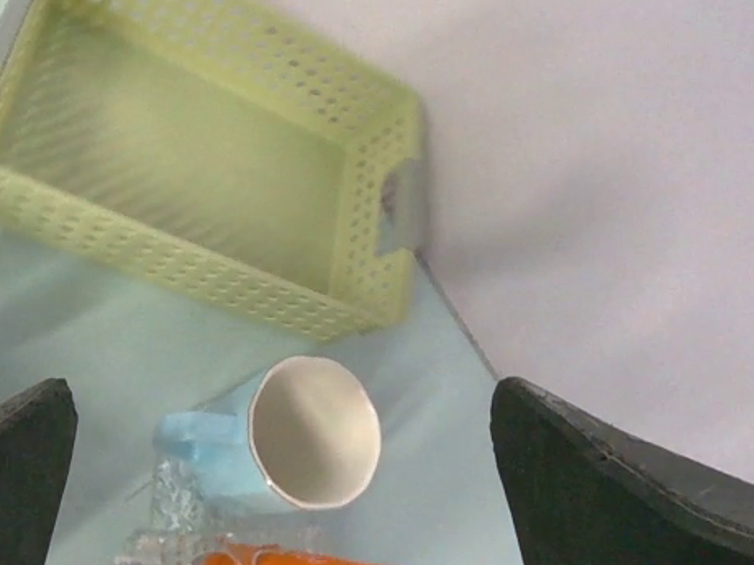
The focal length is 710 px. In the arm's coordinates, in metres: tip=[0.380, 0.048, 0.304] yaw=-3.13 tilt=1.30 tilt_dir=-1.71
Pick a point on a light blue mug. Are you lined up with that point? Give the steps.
Light blue mug: pixel (287, 439)
Where the gripper would land, going straight down: (20, 515)
Offset right in the image ≈ 0.133 m
Offset up in the image ≈ 0.044 m
Image right, in the arm's axes = (cos(yaw), sin(yaw)) = (cos(-3.13), sin(-3.13)) = (-1.000, -0.012)
Image up, in the arm's axes = (-sin(yaw), cos(yaw)) = (0.012, -1.000)
Move = offset right · image right + offset up · image up = 0.133 · (-1.000, -0.012) + 0.044 · (0.012, -1.000) = (-0.132, -0.046) m
New position = tip + move = (0.380, 0.048) + (-0.132, -0.046) = (0.248, 0.002) m
Distance to move = √((-0.132)² + (-0.046)²) = 0.140 m
Lined up (within 0.02 m)? 0.140 ≥ 0.02, so no
